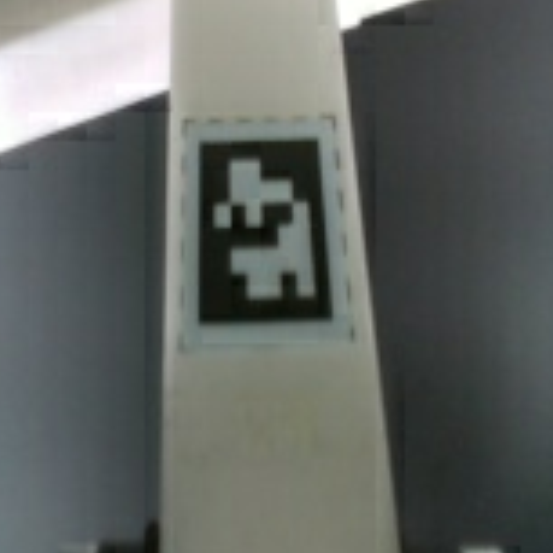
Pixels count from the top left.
Query: what depth is point <34, 27> at
Result: Looks like 16.4 cm.
Query: Which is the far one, point <417, 262> or point <37, 529>?
Result: point <37, 529>
Query: I want to know how far point <381, 103> is from point <9, 229>.
Result: 15.5 cm or so.
Query: Depth-wise, which is further back, point <149, 113> or point <92, 529>?
Result: Point <92, 529>, it's more distant.
Query: Say the depth of point <9, 229>.
Result: It's about 23.2 cm away.
Query: Does point <381, 103> fall at a range of less than 50 cm from the camera? Return a boolean.
Result: True
